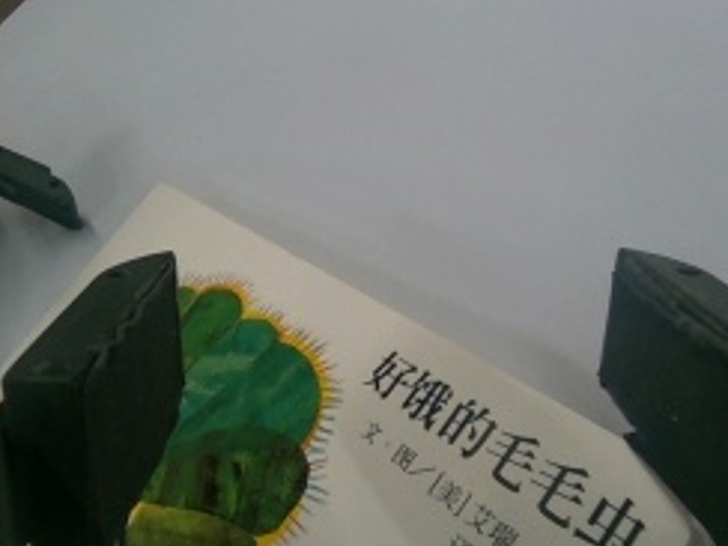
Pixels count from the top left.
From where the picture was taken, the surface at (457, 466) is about 10.6 cm away.
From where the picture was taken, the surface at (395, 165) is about 18.9 cm away.
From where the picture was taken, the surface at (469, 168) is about 17.6 cm away.
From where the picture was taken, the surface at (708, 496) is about 7.9 cm away.
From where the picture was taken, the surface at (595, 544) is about 9.1 cm away.
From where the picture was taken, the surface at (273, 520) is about 11.9 cm away.
